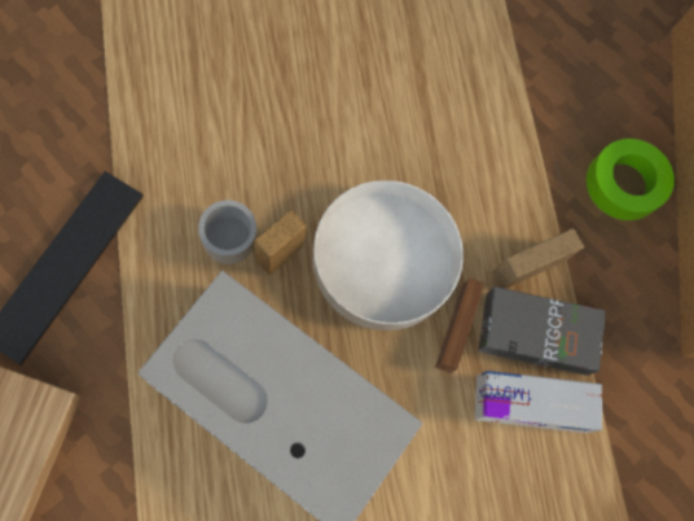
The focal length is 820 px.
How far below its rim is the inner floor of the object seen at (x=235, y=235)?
0.9 inches
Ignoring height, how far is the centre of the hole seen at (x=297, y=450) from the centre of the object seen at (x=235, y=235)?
6.1 inches
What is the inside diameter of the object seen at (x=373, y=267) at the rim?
3.9 inches
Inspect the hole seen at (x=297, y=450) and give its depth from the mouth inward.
0.6 inches
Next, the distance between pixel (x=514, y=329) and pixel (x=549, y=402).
2.0 inches
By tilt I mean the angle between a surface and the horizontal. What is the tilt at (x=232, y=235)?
0°
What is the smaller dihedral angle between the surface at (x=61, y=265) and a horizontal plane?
0°
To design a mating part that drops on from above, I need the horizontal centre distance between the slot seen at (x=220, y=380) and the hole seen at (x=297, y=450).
2.5 inches
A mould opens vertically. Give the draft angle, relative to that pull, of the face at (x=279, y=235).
89°
